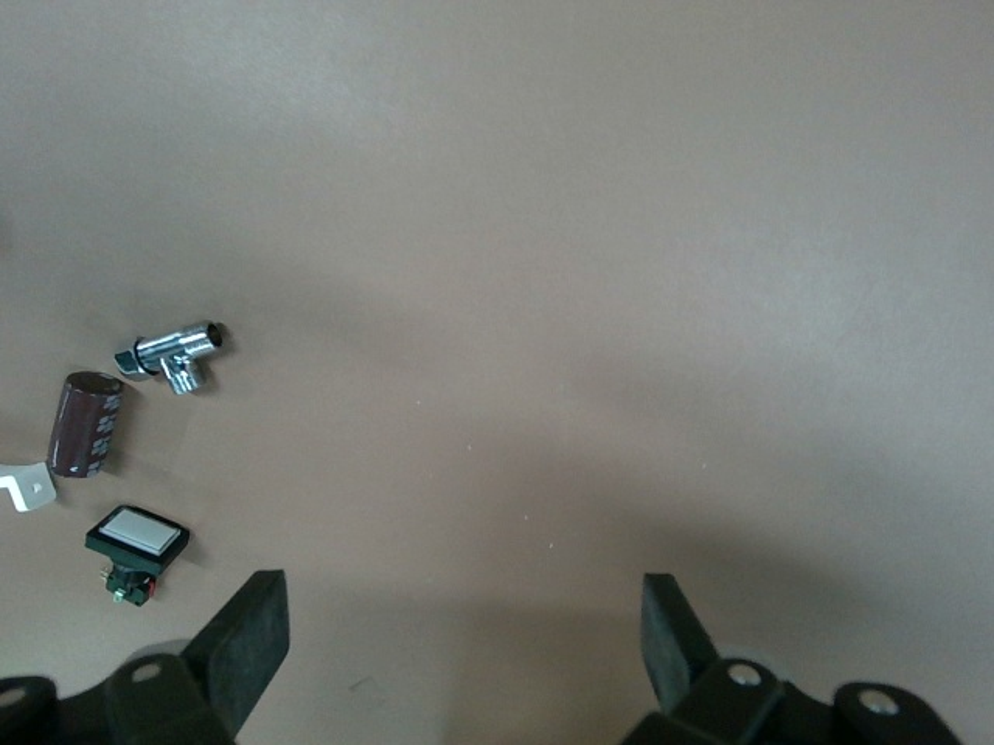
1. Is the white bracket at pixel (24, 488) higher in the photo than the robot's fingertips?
Yes.
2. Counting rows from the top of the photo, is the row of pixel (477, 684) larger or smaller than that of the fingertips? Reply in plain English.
The row number is larger for pixel (477, 684).
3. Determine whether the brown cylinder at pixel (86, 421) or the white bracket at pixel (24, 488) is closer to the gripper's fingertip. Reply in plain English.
Go with the brown cylinder.
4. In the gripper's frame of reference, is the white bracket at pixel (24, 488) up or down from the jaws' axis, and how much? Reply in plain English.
The gripper's vertical error to the white bracket at pixel (24, 488), expressed in its own frame, is 2.5 cm down.
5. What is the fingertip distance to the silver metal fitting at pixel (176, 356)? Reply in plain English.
About 27.2 cm from the silver metal fitting at pixel (176, 356).
